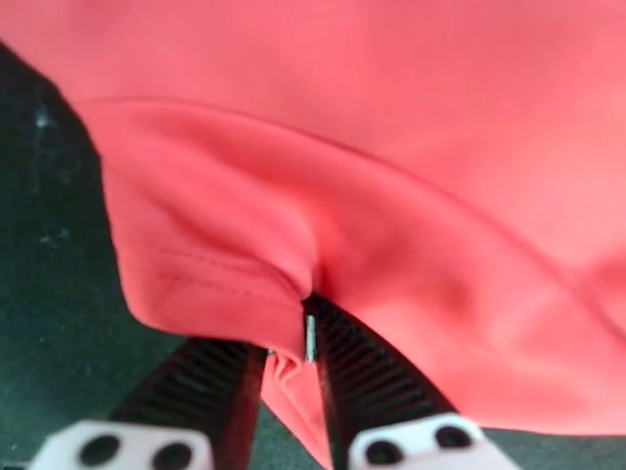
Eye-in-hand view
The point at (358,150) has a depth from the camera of 97 mm.
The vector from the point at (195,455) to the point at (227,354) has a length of 28 mm.
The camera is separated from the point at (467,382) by 127 mm.
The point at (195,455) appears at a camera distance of 72 mm.
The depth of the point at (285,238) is 108 mm.
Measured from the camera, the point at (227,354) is 99 mm away.
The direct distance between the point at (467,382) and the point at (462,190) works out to 60 mm.
